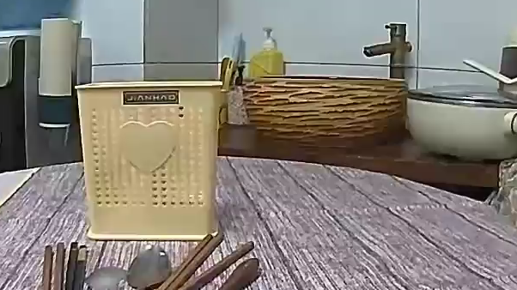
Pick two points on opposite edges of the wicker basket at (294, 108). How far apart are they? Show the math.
True size ≈ 13.0 cm
Edge pixels: (324, 140), (325, 77)
Apparent size = √((325 − 324)² + (140 − 77)²) = 63 px
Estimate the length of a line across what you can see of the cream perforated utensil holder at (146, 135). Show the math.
True size ≈ 13.0 cm
Edge pixels: (83, 160), (215, 160)
Apparent size = 215 − 83 = 132 px
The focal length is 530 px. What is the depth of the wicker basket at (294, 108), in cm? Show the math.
Distance from the camera = focal length × true size / apparent size = 530 × 13.0 / 63 = 109.4 cm
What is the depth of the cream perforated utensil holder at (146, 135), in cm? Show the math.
Distance from the camera = focal length × true size / apparent size = 530 × 13.0 / 132 = 52.2 cm
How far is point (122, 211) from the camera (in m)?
0.510
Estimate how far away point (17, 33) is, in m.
1.077
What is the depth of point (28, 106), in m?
1.048
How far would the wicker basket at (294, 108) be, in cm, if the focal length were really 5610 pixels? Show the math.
Distance from the camera = focal length × true size / apparent size = 5610 × 13.0 / 63 = 1157.6 cm
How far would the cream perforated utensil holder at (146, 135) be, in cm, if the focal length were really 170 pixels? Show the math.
Distance from the camera = focal length × true size / apparent size = 170 × 13.0 / 132 = 16.7 cm
